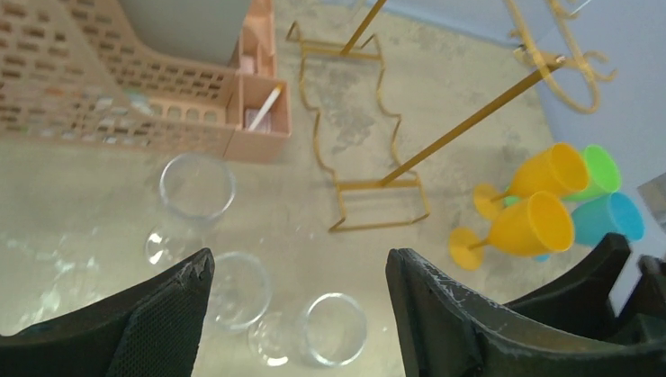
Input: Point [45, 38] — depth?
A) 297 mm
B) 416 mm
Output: A
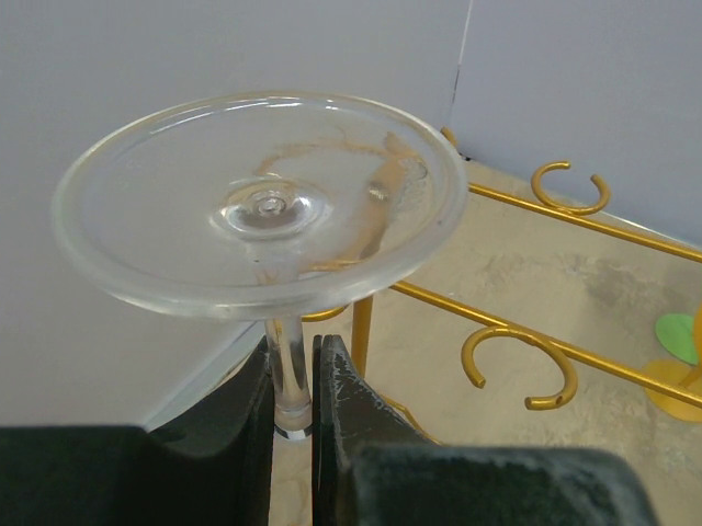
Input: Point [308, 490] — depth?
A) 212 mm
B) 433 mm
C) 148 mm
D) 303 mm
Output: B
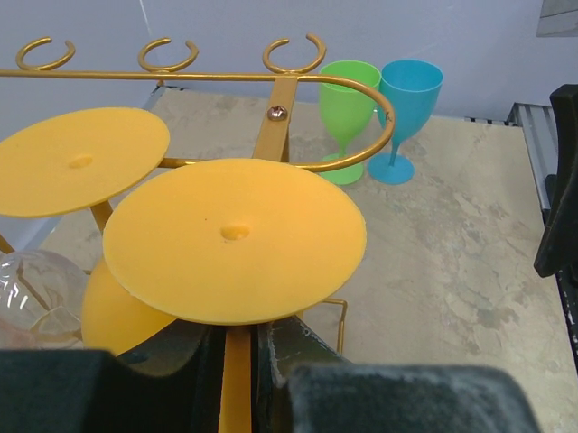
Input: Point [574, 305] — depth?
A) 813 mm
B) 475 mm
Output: B
